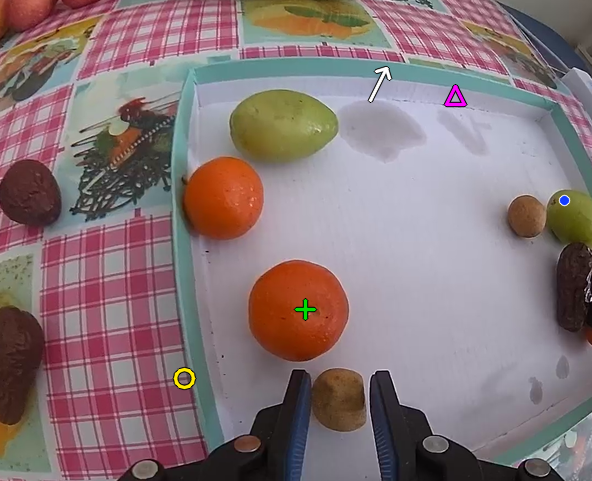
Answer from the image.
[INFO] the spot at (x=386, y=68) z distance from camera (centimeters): 19
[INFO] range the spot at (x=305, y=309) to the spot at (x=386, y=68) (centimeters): 16
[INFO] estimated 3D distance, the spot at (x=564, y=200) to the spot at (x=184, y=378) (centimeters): 24
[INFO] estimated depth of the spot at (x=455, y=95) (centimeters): 21
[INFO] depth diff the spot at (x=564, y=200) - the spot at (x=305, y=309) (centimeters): 5
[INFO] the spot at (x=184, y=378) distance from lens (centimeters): 13
